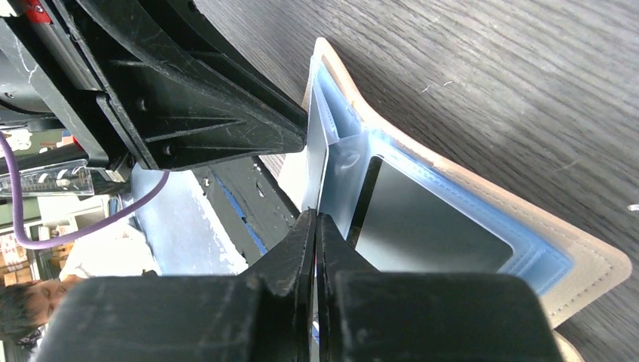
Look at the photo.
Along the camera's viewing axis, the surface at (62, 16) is 11 cm out.
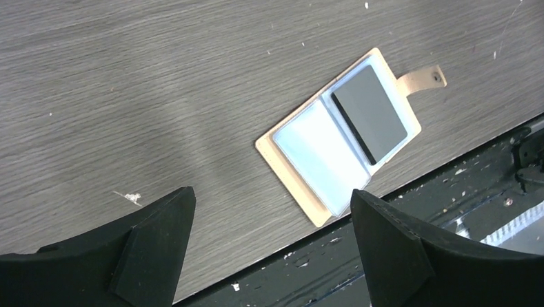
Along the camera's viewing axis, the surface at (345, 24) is 28 cm out.
